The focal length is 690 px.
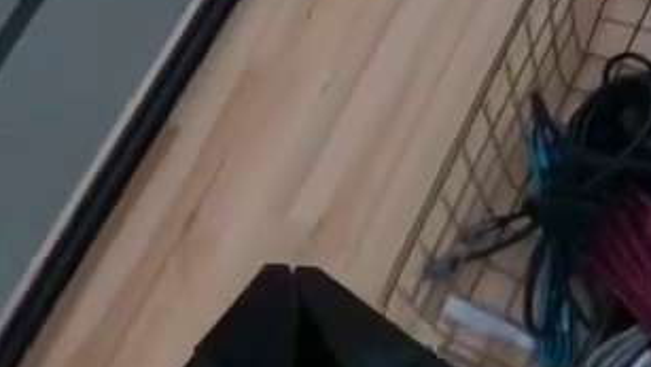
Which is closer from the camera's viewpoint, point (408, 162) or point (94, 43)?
point (408, 162)

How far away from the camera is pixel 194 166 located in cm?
54.3

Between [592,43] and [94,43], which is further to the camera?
[94,43]

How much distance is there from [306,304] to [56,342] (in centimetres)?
48.3

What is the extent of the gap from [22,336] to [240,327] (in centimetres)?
49.9

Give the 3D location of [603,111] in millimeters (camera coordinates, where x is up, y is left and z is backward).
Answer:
(45, -172, -454)

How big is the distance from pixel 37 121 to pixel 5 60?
0.724 ft

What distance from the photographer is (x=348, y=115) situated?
0.536m

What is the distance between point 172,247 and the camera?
52.4 cm

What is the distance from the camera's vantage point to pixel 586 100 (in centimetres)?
46.4

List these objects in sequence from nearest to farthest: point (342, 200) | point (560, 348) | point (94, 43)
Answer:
1. point (560, 348)
2. point (342, 200)
3. point (94, 43)

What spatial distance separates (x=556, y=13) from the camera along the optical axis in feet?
1.757

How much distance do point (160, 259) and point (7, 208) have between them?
1176mm

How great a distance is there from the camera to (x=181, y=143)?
0.551 metres

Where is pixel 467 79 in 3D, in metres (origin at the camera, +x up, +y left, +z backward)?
(0.077, -0.104, -0.529)

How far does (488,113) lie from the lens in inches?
20.42

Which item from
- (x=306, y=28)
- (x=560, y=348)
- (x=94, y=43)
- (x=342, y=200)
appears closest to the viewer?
(x=560, y=348)

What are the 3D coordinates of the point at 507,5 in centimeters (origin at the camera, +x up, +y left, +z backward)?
(13.6, -13.6, -54.4)

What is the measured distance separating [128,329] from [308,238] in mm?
154

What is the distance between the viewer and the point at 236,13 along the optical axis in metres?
0.584

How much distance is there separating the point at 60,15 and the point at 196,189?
136.1cm

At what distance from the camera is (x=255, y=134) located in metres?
0.544

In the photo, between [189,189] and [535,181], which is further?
[189,189]
